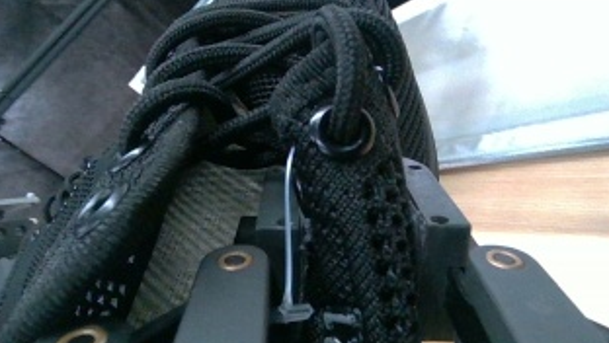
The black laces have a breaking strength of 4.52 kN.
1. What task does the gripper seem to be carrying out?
Gripping or handling a laced shoe
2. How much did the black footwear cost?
Can't tell from the photo
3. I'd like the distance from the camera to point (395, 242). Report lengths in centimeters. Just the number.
7.6
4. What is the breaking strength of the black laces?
4.52 kN
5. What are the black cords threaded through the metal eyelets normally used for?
Tightening and fastening a shoe
